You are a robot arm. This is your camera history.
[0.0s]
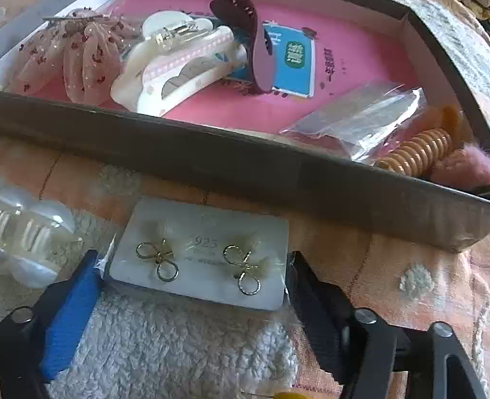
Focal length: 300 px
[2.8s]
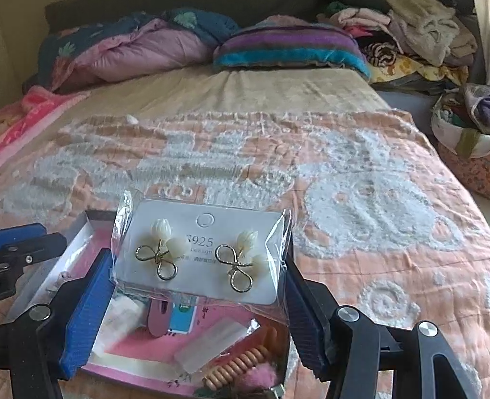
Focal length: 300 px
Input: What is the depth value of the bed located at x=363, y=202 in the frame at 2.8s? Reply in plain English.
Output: About 42.9 cm from the camera.
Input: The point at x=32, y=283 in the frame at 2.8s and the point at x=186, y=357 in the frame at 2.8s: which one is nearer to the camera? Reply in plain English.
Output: The point at x=186, y=357 in the frame at 2.8s, I think.
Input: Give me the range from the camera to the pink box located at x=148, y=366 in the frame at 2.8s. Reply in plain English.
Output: Around 24.5 cm.
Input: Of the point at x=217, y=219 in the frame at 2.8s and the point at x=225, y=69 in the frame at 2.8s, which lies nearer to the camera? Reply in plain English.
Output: Pretty sure it's the point at x=217, y=219 in the frame at 2.8s.
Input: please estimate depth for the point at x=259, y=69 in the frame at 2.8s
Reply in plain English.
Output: 110.6 cm, roughly.
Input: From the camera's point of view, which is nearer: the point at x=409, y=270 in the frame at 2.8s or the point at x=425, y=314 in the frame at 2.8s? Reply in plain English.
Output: That would be the point at x=425, y=314 in the frame at 2.8s.
